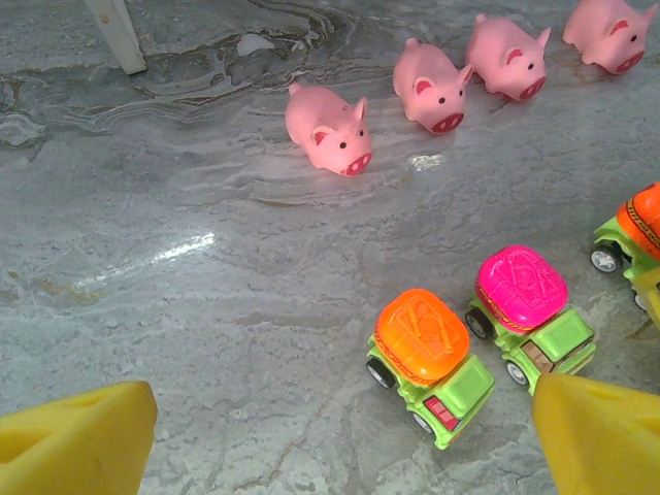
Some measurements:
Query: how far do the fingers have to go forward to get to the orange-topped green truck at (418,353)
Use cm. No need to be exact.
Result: ~3 cm
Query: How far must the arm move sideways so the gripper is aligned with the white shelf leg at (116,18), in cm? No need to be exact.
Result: 11 cm left
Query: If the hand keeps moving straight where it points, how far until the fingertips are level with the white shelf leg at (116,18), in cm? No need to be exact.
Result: ~16 cm
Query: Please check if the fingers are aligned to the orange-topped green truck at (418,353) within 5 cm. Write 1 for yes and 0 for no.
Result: 1
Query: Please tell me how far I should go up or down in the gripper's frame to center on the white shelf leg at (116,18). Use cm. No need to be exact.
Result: 9 cm up
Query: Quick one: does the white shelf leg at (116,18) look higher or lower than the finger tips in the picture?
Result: higher
